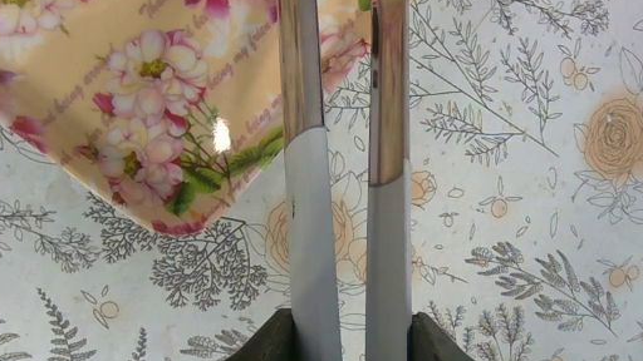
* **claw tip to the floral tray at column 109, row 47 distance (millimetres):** 146
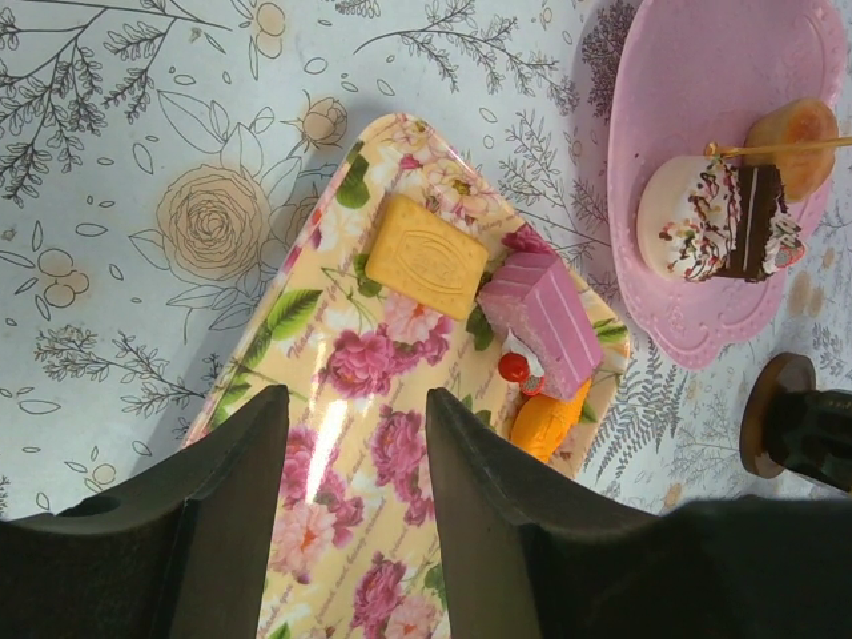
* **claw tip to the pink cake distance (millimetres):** 122
